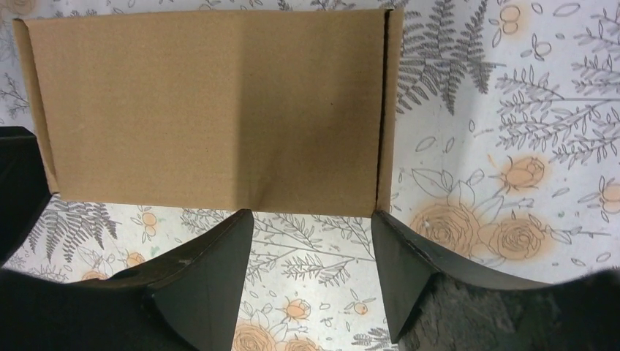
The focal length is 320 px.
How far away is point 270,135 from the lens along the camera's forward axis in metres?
0.146

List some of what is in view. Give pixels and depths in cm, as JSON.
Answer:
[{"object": "paper box", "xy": [211, 110], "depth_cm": 14.7}]

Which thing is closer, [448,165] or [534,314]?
[534,314]

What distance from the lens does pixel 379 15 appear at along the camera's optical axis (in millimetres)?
128

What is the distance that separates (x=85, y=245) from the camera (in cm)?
26.9

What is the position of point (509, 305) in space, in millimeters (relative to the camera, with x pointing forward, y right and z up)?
(46, 29, -19)

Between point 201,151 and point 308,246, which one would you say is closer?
point 201,151

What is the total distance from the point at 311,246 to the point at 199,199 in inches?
3.46

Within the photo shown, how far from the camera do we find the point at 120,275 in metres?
0.075

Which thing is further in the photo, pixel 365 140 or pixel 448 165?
pixel 448 165

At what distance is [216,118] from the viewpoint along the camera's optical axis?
0.148 metres

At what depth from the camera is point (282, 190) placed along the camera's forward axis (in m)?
0.151

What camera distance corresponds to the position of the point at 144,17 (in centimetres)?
14.2

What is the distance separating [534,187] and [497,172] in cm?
2.1

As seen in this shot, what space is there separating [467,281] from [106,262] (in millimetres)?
294

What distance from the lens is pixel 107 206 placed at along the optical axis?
0.252 metres

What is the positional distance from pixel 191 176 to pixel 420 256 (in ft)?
0.376

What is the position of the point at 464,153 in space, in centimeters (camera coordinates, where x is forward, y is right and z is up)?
(17.9, 8.6, 1.4)
